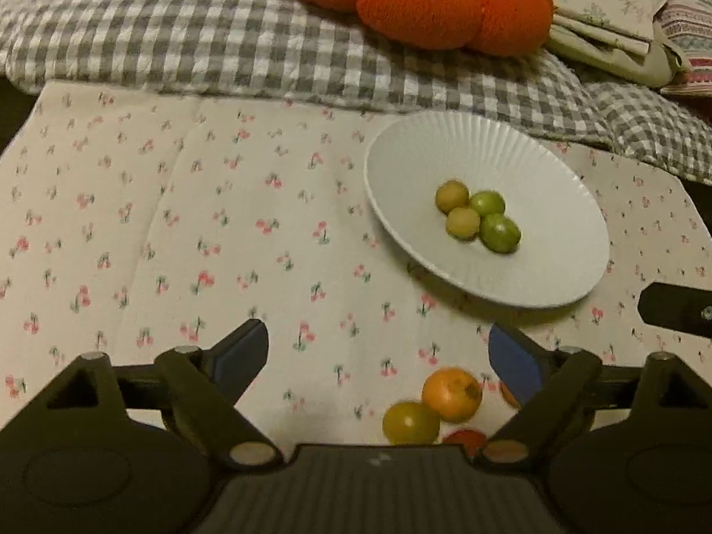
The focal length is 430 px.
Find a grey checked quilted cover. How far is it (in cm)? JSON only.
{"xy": [209, 23], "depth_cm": 39.4}
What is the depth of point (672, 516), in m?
0.038
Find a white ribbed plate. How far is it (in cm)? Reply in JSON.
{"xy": [559, 260], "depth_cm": 33.3}
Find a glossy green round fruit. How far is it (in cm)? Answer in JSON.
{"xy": [501, 234], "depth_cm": 33.1}
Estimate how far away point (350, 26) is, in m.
0.443
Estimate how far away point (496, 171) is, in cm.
40.0
